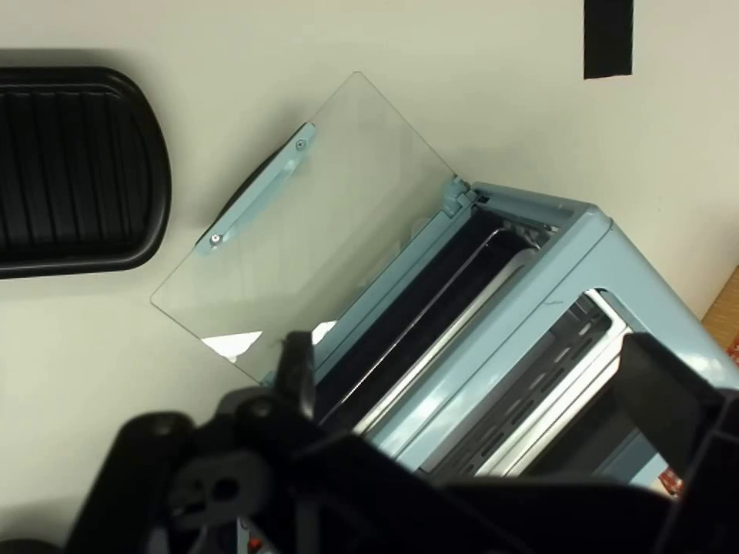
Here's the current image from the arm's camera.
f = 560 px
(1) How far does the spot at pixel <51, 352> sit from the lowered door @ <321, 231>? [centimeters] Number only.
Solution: 25.2
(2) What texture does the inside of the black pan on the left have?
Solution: Raised parallel ridges
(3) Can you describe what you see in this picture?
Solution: A light blue toaster oven with its glass door open sits on a pale surface, with part of a black ridged pan to the left and dark gripper parts in the foreground.
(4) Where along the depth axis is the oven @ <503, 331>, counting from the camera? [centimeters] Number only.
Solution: 33.8
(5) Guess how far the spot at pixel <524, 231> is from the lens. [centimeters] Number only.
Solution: 42.5
